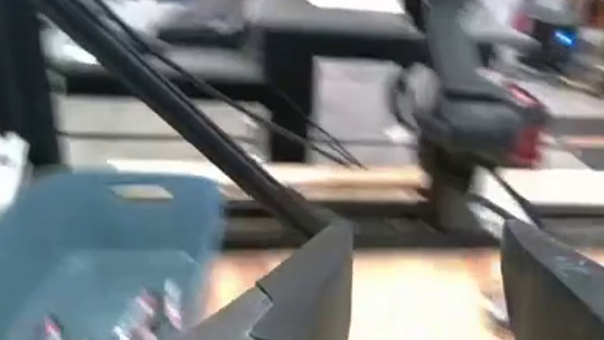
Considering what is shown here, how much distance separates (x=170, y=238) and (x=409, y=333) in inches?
8.54

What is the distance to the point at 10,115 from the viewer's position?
1.344 feet

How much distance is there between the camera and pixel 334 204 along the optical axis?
513mm

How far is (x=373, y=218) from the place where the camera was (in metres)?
0.502

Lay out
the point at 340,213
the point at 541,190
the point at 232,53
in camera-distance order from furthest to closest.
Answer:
the point at 232,53 > the point at 541,190 > the point at 340,213

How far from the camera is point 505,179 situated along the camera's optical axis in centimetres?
60.1

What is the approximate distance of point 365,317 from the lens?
1.304 feet

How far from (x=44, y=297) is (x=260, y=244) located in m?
0.170

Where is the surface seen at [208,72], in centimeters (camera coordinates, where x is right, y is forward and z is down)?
(-14.0, 80.7, -15.2)

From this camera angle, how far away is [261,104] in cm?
82.9

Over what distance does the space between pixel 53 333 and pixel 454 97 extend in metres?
0.351

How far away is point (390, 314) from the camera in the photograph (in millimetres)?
401

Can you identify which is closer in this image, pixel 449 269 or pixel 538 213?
pixel 449 269

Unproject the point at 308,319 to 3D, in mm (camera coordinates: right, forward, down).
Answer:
(1, 73, 21)

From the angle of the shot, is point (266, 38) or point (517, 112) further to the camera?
point (266, 38)

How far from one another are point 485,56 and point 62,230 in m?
0.665

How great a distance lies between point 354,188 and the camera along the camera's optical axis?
0.561 meters

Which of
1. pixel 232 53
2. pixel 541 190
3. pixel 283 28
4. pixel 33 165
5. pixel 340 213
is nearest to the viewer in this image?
pixel 33 165

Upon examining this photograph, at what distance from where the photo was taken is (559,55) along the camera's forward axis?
4.085m

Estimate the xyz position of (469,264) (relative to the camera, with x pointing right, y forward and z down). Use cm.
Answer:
(15.9, 46.1, 9.0)

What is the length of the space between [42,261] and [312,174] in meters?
0.286

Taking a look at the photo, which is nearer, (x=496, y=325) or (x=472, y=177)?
(x=496, y=325)

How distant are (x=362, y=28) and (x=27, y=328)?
59.0 centimetres
